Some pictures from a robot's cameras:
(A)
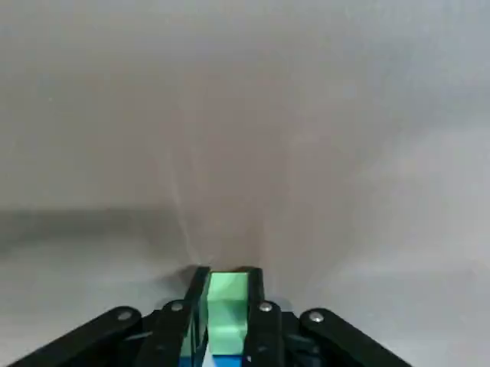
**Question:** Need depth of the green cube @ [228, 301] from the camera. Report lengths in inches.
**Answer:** Approximately 5.5 in.

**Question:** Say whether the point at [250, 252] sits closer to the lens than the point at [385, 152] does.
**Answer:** no

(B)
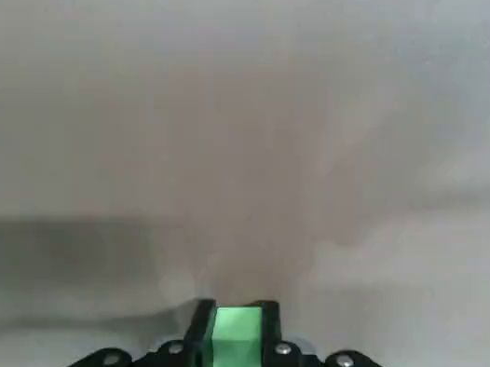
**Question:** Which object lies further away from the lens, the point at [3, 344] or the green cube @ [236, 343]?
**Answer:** The point at [3, 344] is more distant.

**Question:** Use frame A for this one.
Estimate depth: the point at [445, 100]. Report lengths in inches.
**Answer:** It's roughly 4.9 in from the lens.

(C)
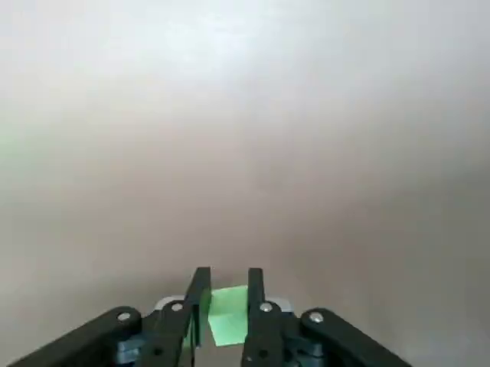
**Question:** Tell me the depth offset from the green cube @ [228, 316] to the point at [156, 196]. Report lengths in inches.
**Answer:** 4.9 in behind.

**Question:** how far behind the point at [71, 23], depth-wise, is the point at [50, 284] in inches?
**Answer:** It's 2.8 in farther away.

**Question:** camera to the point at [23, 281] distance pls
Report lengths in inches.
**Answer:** I'd estimate 12.5 in.

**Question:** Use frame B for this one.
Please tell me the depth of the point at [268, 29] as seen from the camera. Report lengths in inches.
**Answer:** Depth: 5.0 in.

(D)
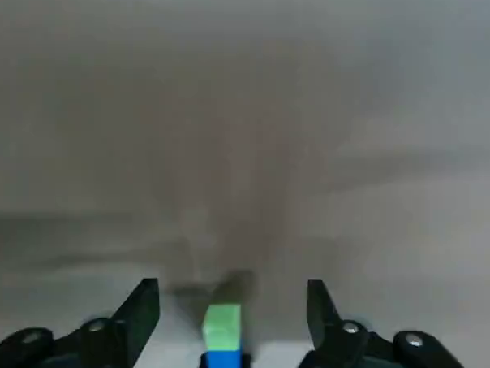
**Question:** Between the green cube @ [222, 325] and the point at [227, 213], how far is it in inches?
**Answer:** approx 2.5 in

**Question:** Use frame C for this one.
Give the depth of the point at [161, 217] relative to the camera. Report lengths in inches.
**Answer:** Depth: 10.8 in.

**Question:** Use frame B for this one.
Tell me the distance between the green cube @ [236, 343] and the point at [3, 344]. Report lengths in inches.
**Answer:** My estimate is 5.0 in.

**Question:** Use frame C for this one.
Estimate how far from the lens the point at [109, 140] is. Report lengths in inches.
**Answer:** Around 10.4 in.

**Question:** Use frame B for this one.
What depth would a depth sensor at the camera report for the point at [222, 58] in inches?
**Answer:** It's 5.2 in away.

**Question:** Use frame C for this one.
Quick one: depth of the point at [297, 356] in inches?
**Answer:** The depth is 3.9 in.

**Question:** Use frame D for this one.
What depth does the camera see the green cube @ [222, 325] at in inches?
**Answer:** Close to 7.0 in.

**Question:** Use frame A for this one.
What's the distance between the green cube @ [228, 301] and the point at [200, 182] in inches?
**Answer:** My estimate is 2.3 in.

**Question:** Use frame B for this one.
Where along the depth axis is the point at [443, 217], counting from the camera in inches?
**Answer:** About 5.3 in.

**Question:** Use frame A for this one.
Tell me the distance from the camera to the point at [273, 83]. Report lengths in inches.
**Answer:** Depth: 5.2 in.

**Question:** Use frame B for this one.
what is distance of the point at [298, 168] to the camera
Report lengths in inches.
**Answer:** Around 5.4 in.

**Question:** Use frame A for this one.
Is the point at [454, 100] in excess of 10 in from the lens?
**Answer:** no

